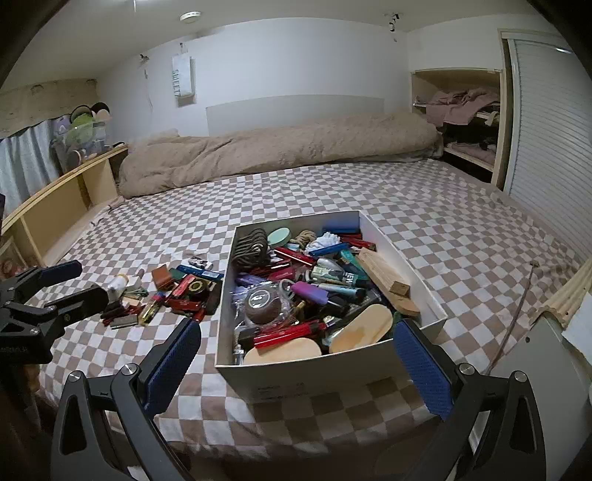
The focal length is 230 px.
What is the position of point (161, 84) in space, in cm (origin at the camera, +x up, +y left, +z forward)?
(106.9, 85.8, 94.2)

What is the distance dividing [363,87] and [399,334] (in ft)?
5.192

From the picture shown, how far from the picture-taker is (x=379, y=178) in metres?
0.915

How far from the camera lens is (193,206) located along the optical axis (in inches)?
33.00

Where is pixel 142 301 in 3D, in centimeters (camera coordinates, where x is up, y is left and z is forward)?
(-10.9, 36.3, 43.6)

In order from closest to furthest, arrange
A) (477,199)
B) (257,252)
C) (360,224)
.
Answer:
(257,252) → (360,224) → (477,199)

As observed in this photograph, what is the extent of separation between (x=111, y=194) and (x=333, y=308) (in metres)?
1.400

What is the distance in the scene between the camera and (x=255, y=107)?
1.157 meters

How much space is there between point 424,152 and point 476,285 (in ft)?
3.367

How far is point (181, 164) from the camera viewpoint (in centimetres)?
104.8

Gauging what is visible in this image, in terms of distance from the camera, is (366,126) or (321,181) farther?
(366,126)

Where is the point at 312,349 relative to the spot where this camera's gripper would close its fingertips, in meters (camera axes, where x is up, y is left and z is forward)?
(-0.068, -0.014, 0.108)

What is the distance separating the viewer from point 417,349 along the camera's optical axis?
0.081 meters

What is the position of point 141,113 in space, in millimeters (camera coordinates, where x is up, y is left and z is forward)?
(925, 1030, 1016)

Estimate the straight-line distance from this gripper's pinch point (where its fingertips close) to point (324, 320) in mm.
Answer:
158

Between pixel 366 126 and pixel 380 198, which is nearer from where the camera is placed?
pixel 380 198

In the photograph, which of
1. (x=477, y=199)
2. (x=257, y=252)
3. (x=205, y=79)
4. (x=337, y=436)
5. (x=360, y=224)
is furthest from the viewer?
(x=205, y=79)

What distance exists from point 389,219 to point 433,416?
543 mm

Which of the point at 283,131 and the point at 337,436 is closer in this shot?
the point at 337,436

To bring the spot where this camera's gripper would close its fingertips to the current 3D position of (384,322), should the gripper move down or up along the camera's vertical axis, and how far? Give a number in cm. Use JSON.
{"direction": "down", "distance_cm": 4.2}

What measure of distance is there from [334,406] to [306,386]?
0.183 feet

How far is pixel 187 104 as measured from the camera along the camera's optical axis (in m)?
1.068

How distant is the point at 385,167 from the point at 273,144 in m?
0.581

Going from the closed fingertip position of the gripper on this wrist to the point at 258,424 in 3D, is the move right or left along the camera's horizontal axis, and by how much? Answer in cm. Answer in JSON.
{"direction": "left", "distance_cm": 5.3}

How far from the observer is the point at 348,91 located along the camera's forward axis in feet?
3.808

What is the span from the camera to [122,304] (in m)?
0.396

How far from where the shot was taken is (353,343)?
0.767 ft
